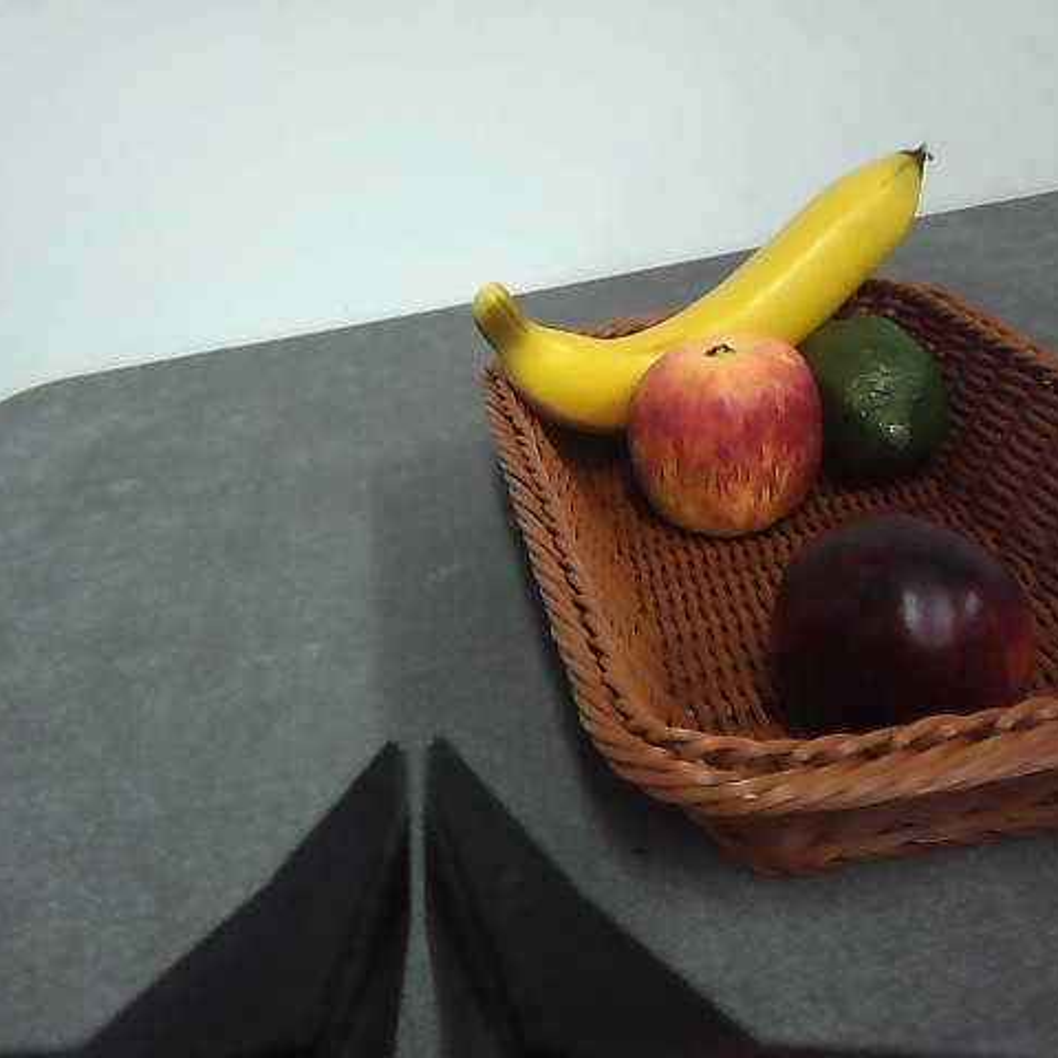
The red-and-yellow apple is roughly 2.7 inches across.
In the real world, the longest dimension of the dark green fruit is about 2.7 inches.
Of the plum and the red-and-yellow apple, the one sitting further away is the red-and-yellow apple.
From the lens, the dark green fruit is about 14.5 inches away.
